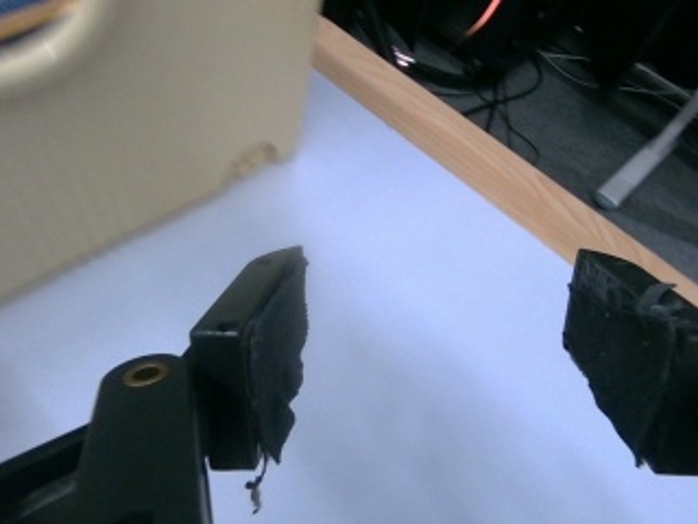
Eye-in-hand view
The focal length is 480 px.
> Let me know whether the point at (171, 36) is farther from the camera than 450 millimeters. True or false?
false
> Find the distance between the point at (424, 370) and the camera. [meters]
0.286 meters
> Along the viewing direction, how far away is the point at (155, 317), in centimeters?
28.1 centimeters
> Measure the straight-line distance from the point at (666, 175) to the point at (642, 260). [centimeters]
141.5 centimeters
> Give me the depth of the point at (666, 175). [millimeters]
1505 millimeters
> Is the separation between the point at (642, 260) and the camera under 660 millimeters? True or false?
true
